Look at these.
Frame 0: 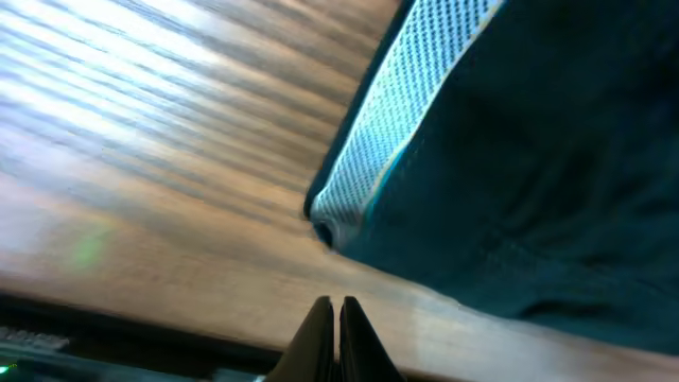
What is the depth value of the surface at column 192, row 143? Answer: 4.5 inches.
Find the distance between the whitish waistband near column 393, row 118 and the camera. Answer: 4.0 inches.
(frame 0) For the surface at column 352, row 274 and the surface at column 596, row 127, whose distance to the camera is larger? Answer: The surface at column 352, row 274.
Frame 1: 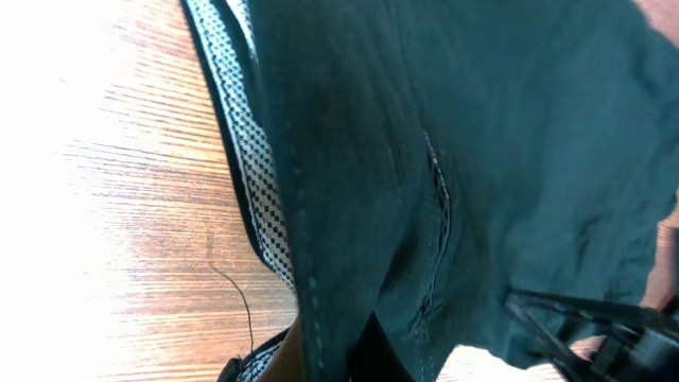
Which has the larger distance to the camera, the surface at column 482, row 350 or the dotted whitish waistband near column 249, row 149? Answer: The surface at column 482, row 350.
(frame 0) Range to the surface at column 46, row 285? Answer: 7.1 inches.
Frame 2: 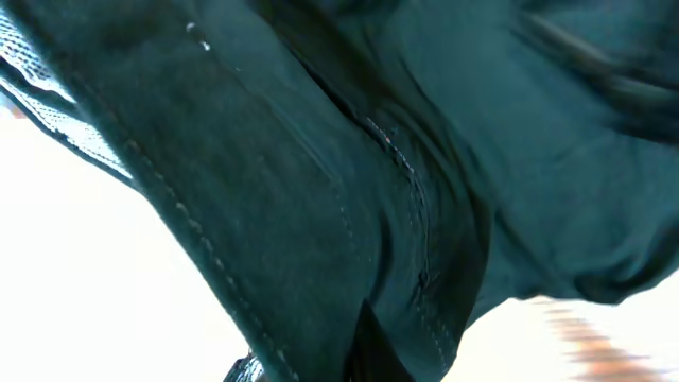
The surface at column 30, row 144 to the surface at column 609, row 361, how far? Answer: 20.5 inches.
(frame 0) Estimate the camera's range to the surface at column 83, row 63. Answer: 3.8 inches.
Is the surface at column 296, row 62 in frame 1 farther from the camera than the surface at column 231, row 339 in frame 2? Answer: Nope.
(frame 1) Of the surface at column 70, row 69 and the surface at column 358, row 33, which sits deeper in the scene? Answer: The surface at column 358, row 33.
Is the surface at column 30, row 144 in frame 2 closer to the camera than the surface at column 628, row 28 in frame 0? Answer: Nope.
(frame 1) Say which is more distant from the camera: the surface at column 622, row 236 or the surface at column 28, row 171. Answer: The surface at column 622, row 236.
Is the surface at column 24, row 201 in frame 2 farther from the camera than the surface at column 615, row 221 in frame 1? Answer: Nope.
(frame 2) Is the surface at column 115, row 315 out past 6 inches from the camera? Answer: Yep.
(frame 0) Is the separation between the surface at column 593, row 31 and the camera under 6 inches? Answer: Yep.
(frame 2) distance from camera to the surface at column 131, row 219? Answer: 10.6 inches.
